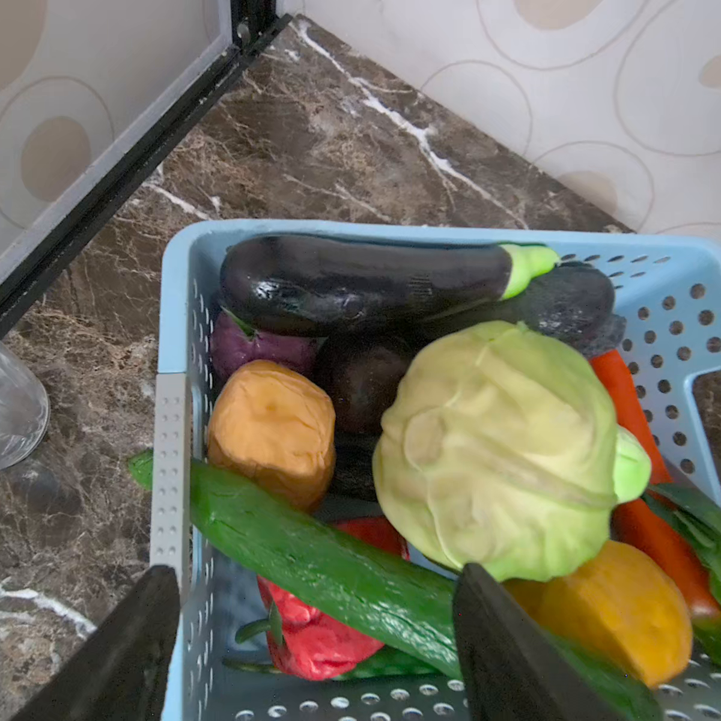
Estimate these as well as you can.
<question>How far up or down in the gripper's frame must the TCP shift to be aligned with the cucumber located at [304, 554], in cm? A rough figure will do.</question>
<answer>Down: 4cm.</answer>
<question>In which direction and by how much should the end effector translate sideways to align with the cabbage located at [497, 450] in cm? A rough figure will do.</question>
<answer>Right: 6cm.</answer>
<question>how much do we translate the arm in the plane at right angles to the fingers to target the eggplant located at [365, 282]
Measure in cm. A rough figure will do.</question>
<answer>Right: 2cm, up: 4cm.</answer>
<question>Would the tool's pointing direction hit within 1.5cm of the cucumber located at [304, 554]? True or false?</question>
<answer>False.</answer>
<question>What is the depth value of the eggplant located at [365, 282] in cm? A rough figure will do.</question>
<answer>18cm.</answer>
